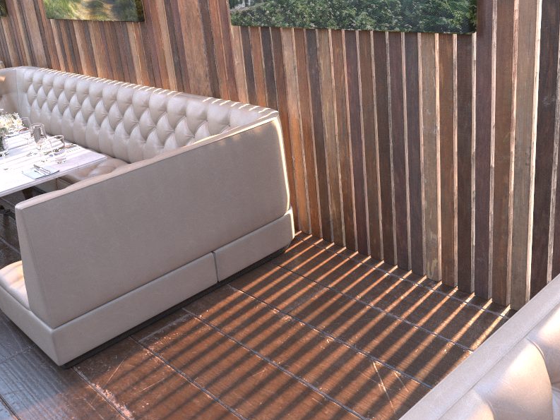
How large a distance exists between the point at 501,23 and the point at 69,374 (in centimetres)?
252

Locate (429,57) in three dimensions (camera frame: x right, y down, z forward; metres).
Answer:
(0.71, -0.73, 2.95)

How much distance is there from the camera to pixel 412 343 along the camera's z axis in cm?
297

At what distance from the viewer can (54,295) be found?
2.86 meters

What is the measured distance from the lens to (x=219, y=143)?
3.32 meters

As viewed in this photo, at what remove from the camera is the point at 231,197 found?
3.45 metres

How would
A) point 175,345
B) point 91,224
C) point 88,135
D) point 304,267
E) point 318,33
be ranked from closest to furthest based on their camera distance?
point 91,224 → point 175,345 → point 318,33 → point 304,267 → point 88,135

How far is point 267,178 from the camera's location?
362 cm

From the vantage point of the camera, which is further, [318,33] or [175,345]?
[318,33]

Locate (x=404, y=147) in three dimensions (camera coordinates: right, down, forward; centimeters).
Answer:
(65, -33, 326)

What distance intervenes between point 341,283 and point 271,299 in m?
0.40

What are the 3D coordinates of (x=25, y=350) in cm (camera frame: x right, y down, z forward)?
(-129, 71, 321)

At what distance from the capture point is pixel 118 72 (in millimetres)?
5226

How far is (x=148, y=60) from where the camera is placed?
4.79m

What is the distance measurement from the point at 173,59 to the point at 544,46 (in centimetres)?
277

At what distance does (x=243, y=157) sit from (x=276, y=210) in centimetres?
44

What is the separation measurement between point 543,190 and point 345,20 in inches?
49.7

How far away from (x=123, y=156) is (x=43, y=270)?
7.33 ft

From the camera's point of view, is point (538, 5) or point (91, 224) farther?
point (91, 224)

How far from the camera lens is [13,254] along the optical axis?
4.25 metres

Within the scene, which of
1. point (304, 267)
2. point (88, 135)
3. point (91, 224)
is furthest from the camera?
point (88, 135)

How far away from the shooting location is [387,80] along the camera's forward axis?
10.5 feet

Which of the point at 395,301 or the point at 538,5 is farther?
the point at 395,301
